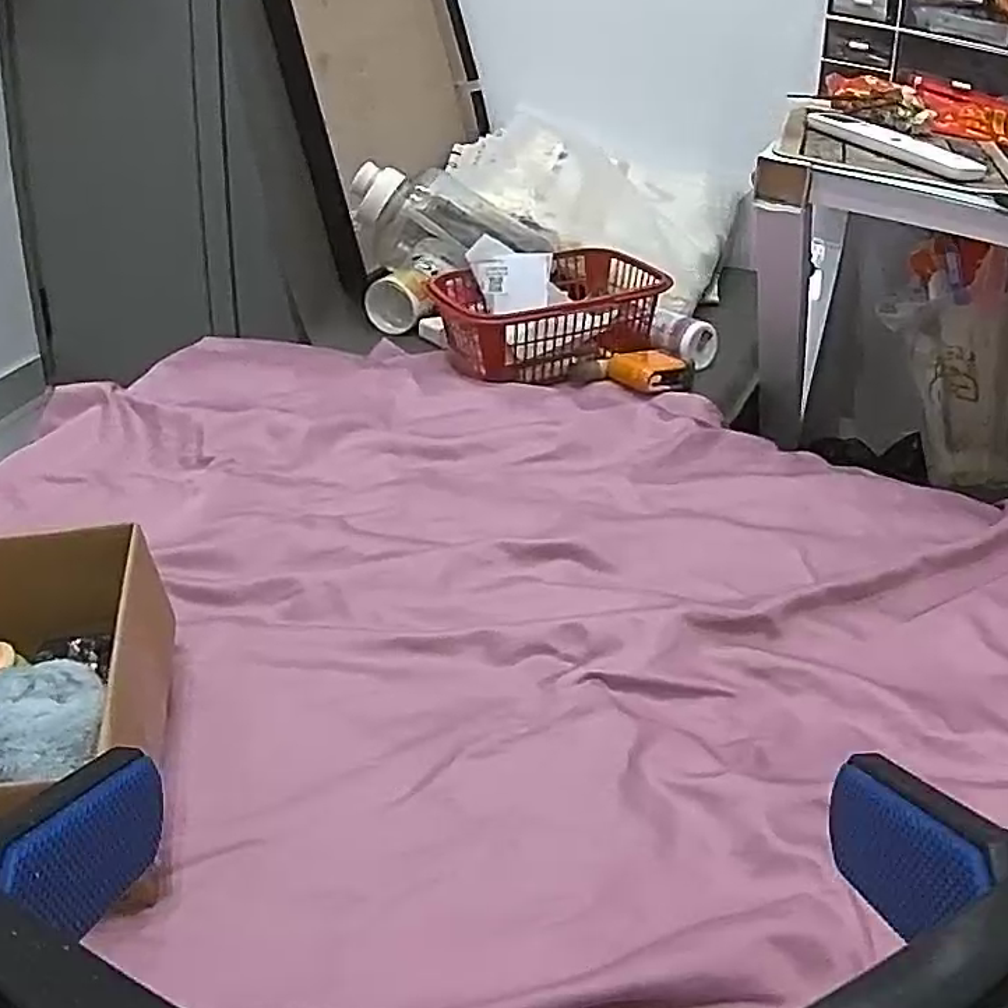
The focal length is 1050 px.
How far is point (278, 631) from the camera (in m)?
0.62
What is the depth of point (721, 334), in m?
1.07
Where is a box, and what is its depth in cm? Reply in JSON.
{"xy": [41, 585], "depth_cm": 56.5}
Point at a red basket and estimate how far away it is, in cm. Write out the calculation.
Pixel: (630, 307)
Opposite edges: (446, 337), (659, 297)
Apparent size = √((659 − 446)² + (337 − 297)²) = 217 px
Physical size ≈ 20.0 cm
Depth = focal length × physical size ÷ apparent size = 1050 × 20.0 ÷ 217 = 96.8 cm
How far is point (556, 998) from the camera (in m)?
0.39
